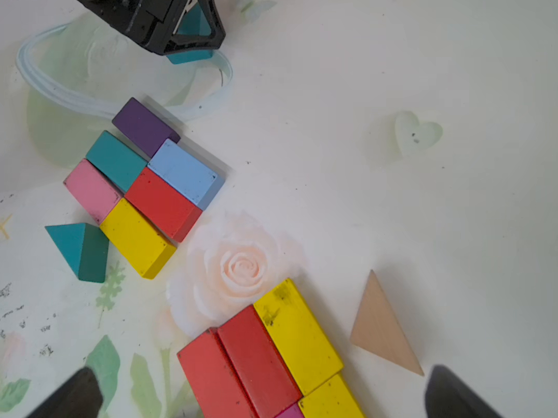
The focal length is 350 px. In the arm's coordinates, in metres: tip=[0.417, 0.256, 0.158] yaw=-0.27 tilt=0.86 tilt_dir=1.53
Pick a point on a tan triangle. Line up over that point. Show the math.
Tan triangle: pixel (379, 336)
Going straight down, the gripper lands at: (318, 352)
Offset right in the image ≈ 0.036 m
Offset up in the image ≈ 0.010 m
Image right, in the arm's axes = (cos(yaw), sin(yaw)) = (cos(-0.27), sin(-0.27)) = (0.964, -0.267)
Image up, in the arm's axes = (-sin(yaw), cos(yaw)) = (0.267, 0.964)
Move = offset right * image right + offset up * image up = 0.036 * (0.964, -0.267) + 0.010 * (0.267, 0.964) = (0.037, 0.000) m
Goal = tip + move = (0.417, 0.256) + (0.037, 0.000) = (0.454, 0.256) m
Distance to move = sqrt(0.037^2 + 0.000^2) = 0.037 m
Lined up before moving (within 0.02 m)? 0.037 >= 0.02, so no
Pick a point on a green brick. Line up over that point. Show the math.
Green brick: pixel (112, 157)
Going straight down, the gripper lands at: (318, 352)
Offset right in the image ≈ -0.168 m
Offset up in the image ≈ 0.139 m
Image right, in the arm's axes = (cos(yaw), sin(yaw)) = (cos(-0.27), sin(-0.27)) = (0.964, -0.267)
Image up, in the arm's axes = (-sin(yaw), cos(yaw)) = (0.267, 0.964)
Move = offset right * image right + offset up * image up = -0.168 * (0.964, -0.267) + 0.139 * (0.267, 0.964) = (-0.125, 0.179) m
Goal = tip + move = (0.417, 0.256) + (-0.125, 0.179) = (0.292, 0.435) m
Distance to move = sqrt((-0.125)^2 + 0.179^2) = 0.218 m
Lined up before moving (within 0.02 m)? 0.218 >= 0.02, so no
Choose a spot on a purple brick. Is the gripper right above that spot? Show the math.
Purple brick: pixel (140, 124)
Going straight down, the gripper lands at: (318, 352)
Offset right in the image ≈ -0.144 m
Offset up in the image ≈ 0.165 m
Image right, in the arm's axes = (cos(yaw), sin(yaw)) = (cos(-0.27), sin(-0.27)) = (0.964, -0.267)
Image up, in the arm's axes = (-sin(yaw), cos(yaw)) = (0.267, 0.964)
Move = offset right * image right + offset up * image up = -0.144 * (0.964, -0.267) + 0.165 * (0.267, 0.964) = (-0.095, 0.198) m
Goal = tip + move = (0.417, 0.256) + (-0.095, 0.198) = (0.322, 0.454) m
Distance to move = sqrt((-0.095)^2 + 0.198^2) = 0.220 m
Lined up (within 0.02 m)? 0.220 >= 0.02, so no
